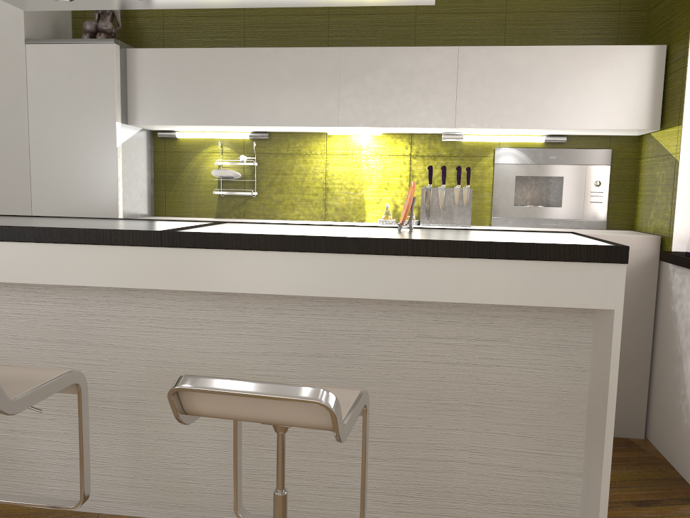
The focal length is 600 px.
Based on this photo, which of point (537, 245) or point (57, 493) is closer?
point (537, 245)

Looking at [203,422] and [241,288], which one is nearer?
[241,288]

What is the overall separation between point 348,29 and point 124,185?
1.61 m

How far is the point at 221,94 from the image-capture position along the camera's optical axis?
3.39 m

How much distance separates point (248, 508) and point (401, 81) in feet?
7.42

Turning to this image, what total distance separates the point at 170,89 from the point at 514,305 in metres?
2.38

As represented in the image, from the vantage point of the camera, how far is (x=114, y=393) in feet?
7.49

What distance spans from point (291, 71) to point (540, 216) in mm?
1683

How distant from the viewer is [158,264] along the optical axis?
199cm

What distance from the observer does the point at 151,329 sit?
2235mm

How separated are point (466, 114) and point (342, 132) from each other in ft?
2.59

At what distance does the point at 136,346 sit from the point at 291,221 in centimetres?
157

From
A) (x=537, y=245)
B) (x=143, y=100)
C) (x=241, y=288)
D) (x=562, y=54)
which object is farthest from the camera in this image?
(x=143, y=100)

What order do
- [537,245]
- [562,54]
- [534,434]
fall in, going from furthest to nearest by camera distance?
[562,54]
[534,434]
[537,245]

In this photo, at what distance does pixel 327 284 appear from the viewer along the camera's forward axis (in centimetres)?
192

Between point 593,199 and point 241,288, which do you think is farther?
point 593,199

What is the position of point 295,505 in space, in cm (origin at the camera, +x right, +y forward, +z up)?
(-19, 224, -92)

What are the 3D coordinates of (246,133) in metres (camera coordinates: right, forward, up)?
(-0.61, 3.71, 0.78)

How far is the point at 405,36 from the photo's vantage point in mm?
3555

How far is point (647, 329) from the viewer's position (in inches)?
123

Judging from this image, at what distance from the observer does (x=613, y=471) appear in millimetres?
2808

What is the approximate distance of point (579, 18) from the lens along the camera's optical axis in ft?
11.2

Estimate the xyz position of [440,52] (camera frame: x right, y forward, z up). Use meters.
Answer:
(0.51, 3.22, 1.11)
